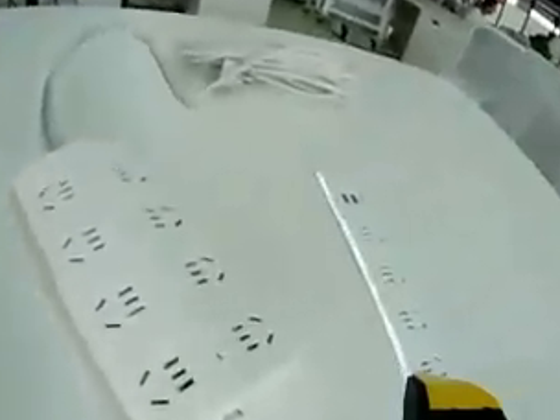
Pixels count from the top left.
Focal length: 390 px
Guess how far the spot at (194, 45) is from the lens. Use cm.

51.9

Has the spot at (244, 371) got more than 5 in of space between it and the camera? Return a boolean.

true

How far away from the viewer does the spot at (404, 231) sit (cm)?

35.4

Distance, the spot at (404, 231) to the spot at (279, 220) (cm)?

12.9

